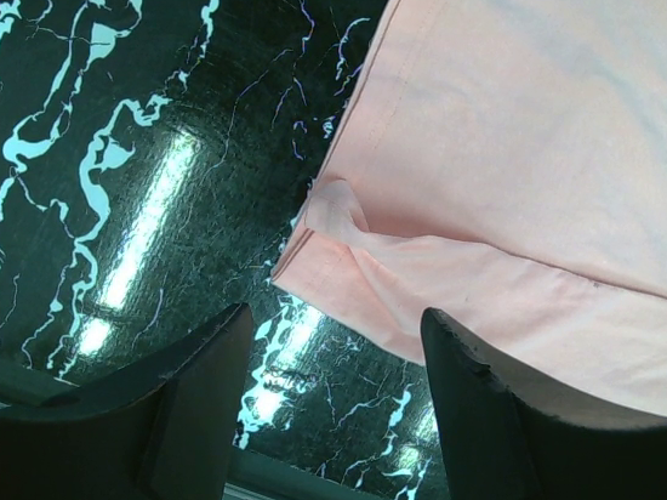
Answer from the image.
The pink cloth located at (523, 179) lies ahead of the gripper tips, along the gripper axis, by 6 in.
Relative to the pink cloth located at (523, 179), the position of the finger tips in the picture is lower.
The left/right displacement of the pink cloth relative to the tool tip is 5 in right.
